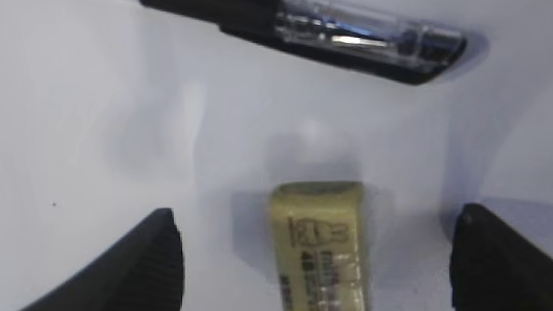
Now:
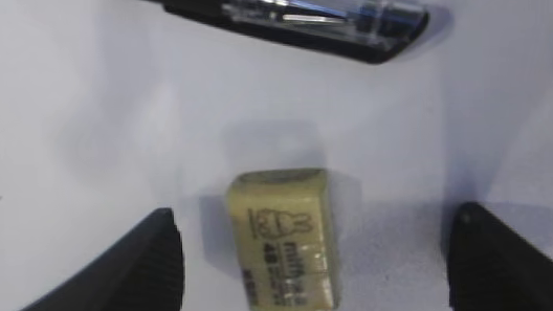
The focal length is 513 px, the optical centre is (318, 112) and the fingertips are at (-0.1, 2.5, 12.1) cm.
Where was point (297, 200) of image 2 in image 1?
[336, 211]
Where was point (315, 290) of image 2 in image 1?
[348, 298]
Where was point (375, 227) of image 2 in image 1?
[406, 237]
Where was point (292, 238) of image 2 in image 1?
[329, 247]
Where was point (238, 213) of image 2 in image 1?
[278, 221]
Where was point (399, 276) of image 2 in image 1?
[427, 287]
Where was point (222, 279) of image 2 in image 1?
[257, 284]
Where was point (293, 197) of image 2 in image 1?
[332, 208]
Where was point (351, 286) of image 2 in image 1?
[381, 295]
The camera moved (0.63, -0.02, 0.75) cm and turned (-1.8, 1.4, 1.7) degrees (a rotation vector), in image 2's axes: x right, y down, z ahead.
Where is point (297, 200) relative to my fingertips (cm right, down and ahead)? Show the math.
Same point in image 1: (336, 211)
Lens distortion: small
Without the rotation = (336, 211) rotated by (1.8, -1.4, -1.7) degrees = (326, 194)
Disparity in x = 326 - 297 = 29 px
Pixels from centre = 326 - 318 = 8 px
Depth = (focal length * move right - pixels from centre * move ahead) / disparity = (513 * 0.63 - 8 * 0.75) / 29 = (323.19 - 6) / 29 = 317.19 / 29 = 10.9 cm
Right of the camera = (x - centre x) * depth / focal length = (297 - 318) * 10.9 / 513 = -0.4 cm
Down from the camera = (y - centre y) * depth / focal length = (200 - 112) * 10.9 / 513 = 1.9 cm
Offset = (right, down, depth) - fingertips = (-0.4, 1.9, 10.9) - (-0.1, 2.5, 12.1) = (-0.3, -0.6, -1.2) cm
Between the fingers? maybe
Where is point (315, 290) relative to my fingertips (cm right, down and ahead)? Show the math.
Same point in image 1: (348, 298)
Lens distortion: small
Without the rotation = (348, 298) rotated by (1.8, -1.4, -1.7) degrees = (340, 279)
Disparity in x = 340 - 315 = 25 px
Pixels from centre = 340 - 318 = 22 px
Depth = (focal length * move right - pixels from centre * move ahead) / disparity = (513 * 0.63 - 22 * 0.75) / 25 = (323.19 - 16.5) / 25 = 306.69 / 25 = 12.3 cm
Right of the camera = (x - centre x) * depth / focal length = (315 - 318) * 12.3 / 513 = -0.1 cm
Down from the camera = (y - centre y) * depth / focal length = (290 - 112) * 12.3 / 513 = 4.3 cm
Offset = (right, down, depth) - fingertips = (-0.1, 4.3, 12.3) - (-0.1, 2.5, 12.1) = (0.0, 1.8, 0.2) cm
Between the fingers? maybe
